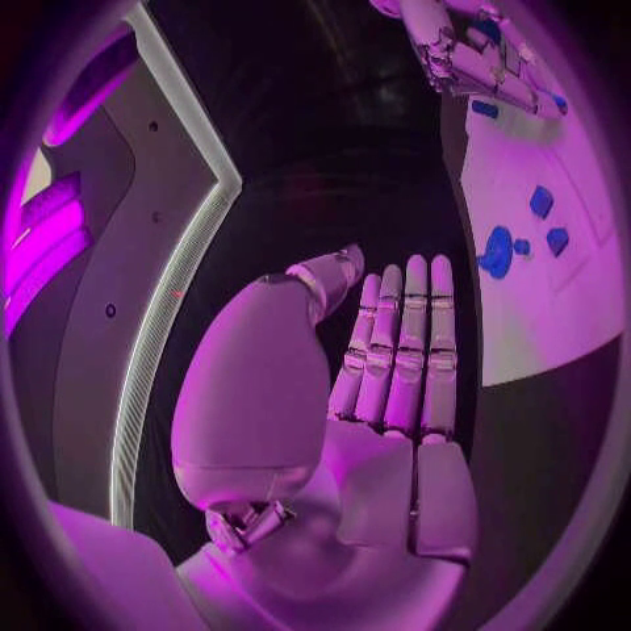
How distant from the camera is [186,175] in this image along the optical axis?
1.25 metres

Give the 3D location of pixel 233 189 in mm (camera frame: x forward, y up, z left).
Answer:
(1552, 1045, 869)

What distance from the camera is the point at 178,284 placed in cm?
121.6

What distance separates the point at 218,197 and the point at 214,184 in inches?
6.49

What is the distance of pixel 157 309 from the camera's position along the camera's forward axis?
3.607ft

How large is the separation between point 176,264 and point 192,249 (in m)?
0.18

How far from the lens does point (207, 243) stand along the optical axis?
1.39 m

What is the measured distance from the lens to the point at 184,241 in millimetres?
1267

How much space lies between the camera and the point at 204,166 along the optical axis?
1369 mm

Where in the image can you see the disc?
[497,251]

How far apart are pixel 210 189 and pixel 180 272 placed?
2.534 ft

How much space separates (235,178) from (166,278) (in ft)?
3.52

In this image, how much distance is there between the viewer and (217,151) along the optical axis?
1.42m

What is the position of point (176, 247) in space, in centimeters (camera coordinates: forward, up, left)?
(125.4, 48.5, 125.5)

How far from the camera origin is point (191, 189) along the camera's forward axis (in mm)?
1319
